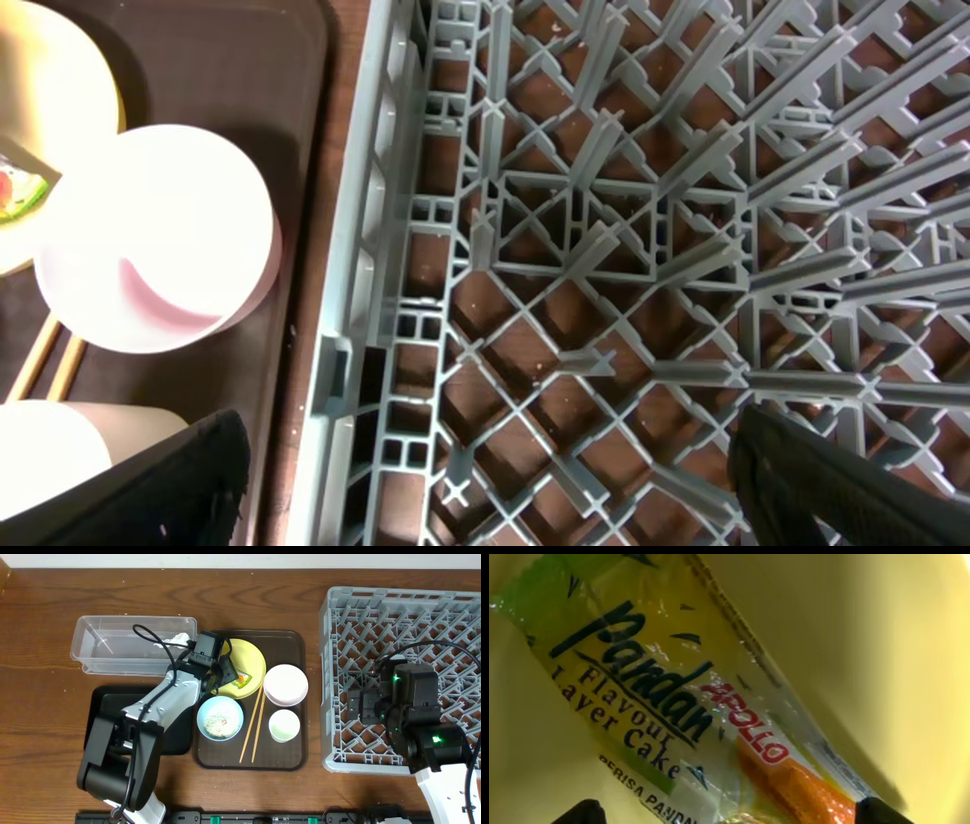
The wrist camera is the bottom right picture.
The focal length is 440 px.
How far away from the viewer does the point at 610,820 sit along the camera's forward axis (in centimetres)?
11.8

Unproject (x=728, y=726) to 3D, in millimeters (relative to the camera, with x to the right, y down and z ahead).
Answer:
(0, 10, 114)

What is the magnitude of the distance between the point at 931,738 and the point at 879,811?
80mm

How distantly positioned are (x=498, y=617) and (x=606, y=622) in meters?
0.023

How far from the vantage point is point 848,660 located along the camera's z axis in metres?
0.138

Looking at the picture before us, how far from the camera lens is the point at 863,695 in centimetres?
14.2

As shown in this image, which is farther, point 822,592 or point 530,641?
point 822,592

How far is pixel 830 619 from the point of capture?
13.4cm

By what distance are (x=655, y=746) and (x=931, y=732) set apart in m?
0.099

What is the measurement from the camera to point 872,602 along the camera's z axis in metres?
0.137

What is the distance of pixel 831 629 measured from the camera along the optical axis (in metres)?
0.135

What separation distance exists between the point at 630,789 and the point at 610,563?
0.197 ft

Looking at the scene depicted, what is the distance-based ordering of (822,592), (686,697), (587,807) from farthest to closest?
(822,592), (686,697), (587,807)

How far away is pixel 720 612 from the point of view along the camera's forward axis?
11.2 cm

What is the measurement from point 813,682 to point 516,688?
0.274 ft

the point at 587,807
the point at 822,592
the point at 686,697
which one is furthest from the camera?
the point at 822,592

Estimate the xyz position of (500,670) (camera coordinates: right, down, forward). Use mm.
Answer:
(-53, -4, 99)

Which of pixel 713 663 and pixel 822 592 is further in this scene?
pixel 822 592

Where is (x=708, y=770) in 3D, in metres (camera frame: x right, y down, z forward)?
(-0.005, 0.021, 0.114)

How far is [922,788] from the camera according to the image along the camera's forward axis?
156 millimetres

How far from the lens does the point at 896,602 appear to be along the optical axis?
0.139m

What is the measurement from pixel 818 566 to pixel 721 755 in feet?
0.208
